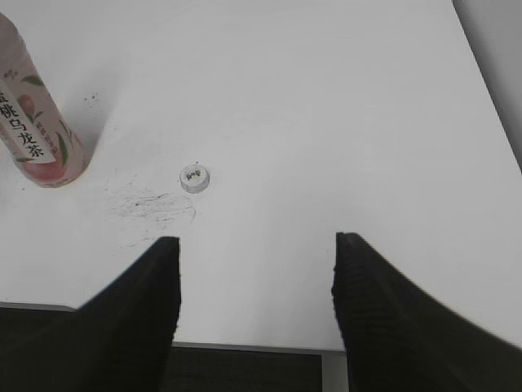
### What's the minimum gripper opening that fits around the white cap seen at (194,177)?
3.1 cm

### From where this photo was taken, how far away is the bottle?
38.9 cm

